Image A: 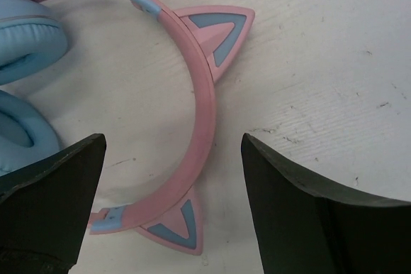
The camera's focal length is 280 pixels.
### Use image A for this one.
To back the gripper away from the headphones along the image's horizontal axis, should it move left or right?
right

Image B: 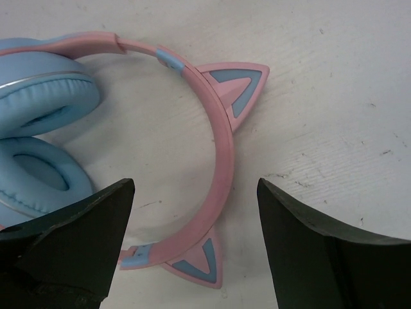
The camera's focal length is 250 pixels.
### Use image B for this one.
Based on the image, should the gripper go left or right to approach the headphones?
left

